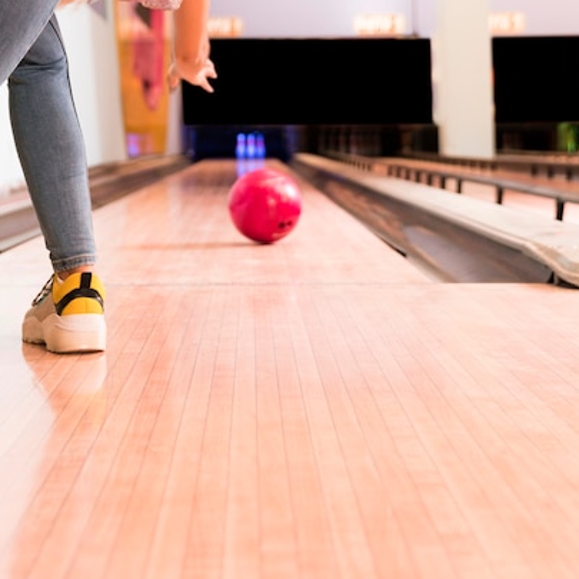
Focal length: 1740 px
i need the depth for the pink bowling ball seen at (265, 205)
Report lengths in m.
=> Looks like 4.545 metres.
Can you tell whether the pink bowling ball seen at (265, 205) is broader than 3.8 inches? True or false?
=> True
